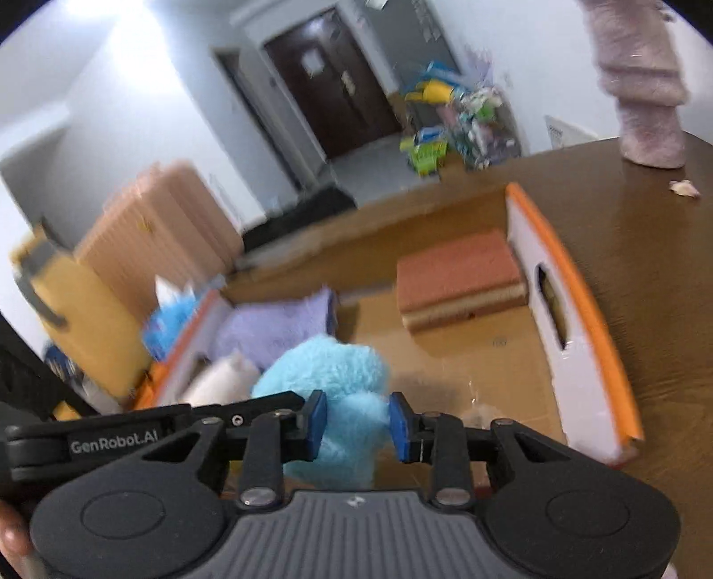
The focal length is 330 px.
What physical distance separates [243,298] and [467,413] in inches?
10.46

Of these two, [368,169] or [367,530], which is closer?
[367,530]

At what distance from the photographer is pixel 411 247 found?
0.946ft

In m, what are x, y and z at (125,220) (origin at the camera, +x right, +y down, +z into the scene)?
(-0.356, -0.155, 0.400)

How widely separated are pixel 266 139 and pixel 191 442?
362.1cm

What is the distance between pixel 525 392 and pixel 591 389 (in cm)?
6.9

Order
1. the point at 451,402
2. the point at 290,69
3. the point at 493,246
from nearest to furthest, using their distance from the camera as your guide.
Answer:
the point at 451,402, the point at 493,246, the point at 290,69

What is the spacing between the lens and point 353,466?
0.437ft

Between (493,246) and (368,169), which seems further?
(368,169)

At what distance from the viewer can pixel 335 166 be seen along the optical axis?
4086 mm

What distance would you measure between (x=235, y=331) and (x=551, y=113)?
1351mm

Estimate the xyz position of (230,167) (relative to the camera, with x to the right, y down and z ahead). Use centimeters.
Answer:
(-103.9, -125.8, 235.8)

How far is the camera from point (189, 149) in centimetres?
223.0

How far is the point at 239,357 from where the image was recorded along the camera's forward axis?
268 millimetres

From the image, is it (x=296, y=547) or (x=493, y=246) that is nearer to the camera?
(x=296, y=547)

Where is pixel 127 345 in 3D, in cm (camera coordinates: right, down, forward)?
(-37.0, 3.9, 43.8)

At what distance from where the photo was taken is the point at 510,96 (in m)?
1.276

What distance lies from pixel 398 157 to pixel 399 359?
3.449 meters

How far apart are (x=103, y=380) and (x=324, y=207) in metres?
0.877

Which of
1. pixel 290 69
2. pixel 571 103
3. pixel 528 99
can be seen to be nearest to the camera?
pixel 571 103

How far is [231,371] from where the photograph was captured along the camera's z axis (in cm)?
26.2

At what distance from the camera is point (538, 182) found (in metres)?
0.348

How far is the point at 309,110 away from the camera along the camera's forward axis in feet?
12.437
